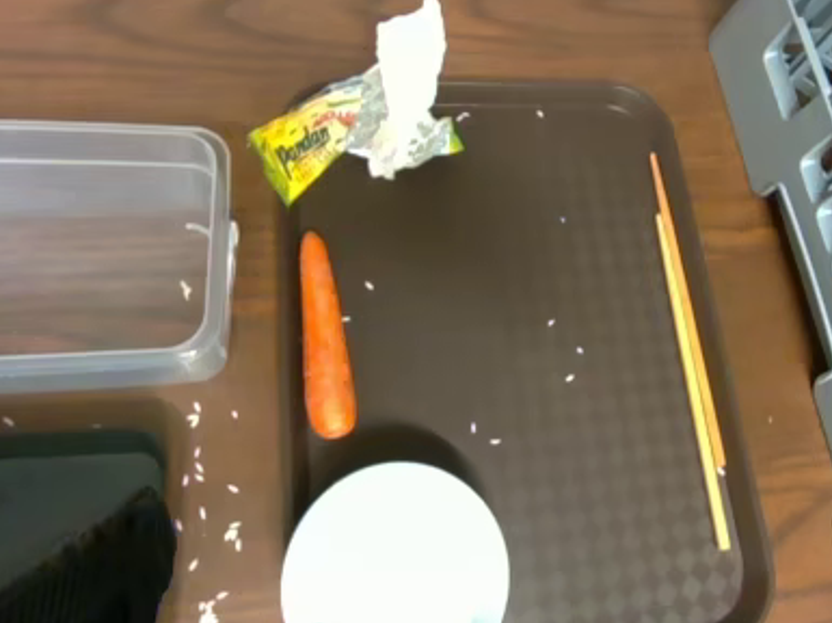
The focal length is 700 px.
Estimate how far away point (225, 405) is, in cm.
43.0
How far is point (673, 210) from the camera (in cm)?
54.2
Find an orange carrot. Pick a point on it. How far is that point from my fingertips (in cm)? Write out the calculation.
Where the fingertips would meet: pixel (499, 517), depth ≈ 9.5 cm
Orange carrot: pixel (331, 399), depth ≈ 41.4 cm
Forward = object depth − fingertip depth = 41.4 − 9.5 = 31.9 cm
Right of the fingertips ≈ -10.2 cm
Down from the fingertips ≈ 4.3 cm
Distance = √(forward² + right² + down²) = √(31.9² + (-10.2)² + 4.3²) = 33.8 cm
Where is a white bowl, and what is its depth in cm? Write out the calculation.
Position in the image: (398, 546)
Opposite edges: (286, 560), (506, 560)
Size in pixels = 506 − 286 = 220 px
Physical size ≈ 11.8 cm
Depth = focal length × physical size / size in pixels = 700 × 11.8 / 220 = 37.5 cm
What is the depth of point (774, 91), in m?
0.54
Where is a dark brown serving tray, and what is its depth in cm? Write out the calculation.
Position in the image: (498, 245)
Opposite edges: (284, 392), (721, 354)
Size in pixels = √((721 − 284)² + (392 − 354)²) = 439 px
Physical size ≈ 30.2 cm
Depth = focal length × physical size / size in pixels = 700 × 30.2 / 439 = 48.2 cm
